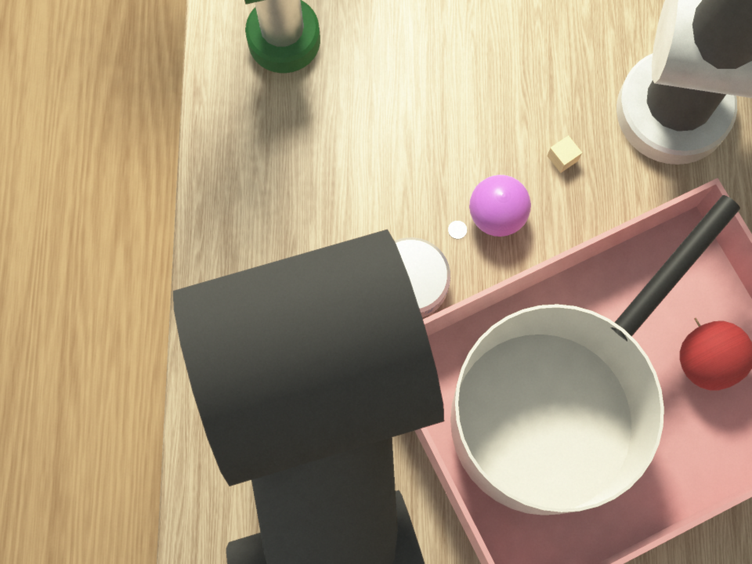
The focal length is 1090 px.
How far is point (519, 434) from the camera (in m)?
1.147
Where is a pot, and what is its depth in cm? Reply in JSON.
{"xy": [568, 396], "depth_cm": 115.7}
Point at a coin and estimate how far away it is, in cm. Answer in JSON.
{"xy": [457, 229], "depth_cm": 121.1}
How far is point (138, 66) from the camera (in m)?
2.080
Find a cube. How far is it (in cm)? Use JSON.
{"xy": [564, 153], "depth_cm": 120.9}
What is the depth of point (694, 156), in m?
1.209
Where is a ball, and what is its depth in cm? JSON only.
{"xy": [500, 205], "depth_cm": 115.2}
